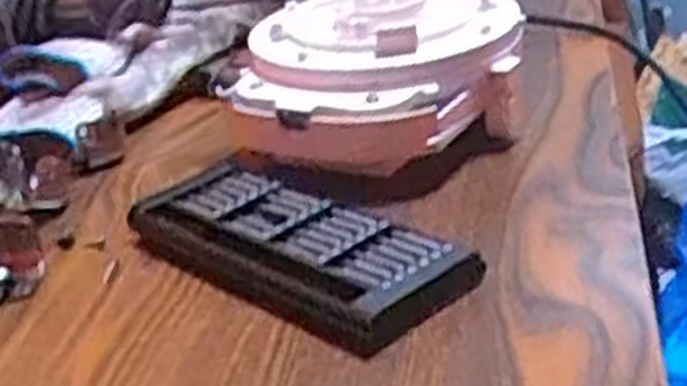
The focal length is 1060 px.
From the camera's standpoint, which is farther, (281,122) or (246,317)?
(281,122)

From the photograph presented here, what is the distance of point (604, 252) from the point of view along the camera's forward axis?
0.429 meters

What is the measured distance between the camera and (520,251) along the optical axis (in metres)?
0.436

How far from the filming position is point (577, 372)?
362mm

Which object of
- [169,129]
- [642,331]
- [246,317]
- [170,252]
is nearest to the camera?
[642,331]

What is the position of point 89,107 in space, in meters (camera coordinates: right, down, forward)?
(-0.141, -0.047, 0.586)

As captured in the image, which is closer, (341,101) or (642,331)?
(642,331)

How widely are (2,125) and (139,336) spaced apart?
24.7 cm

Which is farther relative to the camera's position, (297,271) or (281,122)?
(281,122)

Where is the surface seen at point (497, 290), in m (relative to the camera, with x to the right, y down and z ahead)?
(0.059, 0.038, 0.415)

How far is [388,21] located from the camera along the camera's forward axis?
0.515 m

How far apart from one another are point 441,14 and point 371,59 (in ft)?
0.165

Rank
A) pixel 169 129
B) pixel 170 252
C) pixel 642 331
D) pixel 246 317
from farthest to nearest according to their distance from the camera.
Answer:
1. pixel 169 129
2. pixel 170 252
3. pixel 246 317
4. pixel 642 331

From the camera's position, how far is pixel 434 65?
1.624ft

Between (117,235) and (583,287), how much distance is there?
8.35 inches

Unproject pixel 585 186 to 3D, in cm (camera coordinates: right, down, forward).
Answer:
(10.8, -0.3, 48.3)

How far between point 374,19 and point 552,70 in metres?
0.132

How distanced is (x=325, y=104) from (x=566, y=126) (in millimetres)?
136

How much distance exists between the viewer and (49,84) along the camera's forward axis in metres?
0.648

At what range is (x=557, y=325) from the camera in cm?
39.2

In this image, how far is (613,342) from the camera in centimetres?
37.2

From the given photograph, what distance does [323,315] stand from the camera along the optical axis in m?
0.401

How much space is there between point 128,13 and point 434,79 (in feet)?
0.729
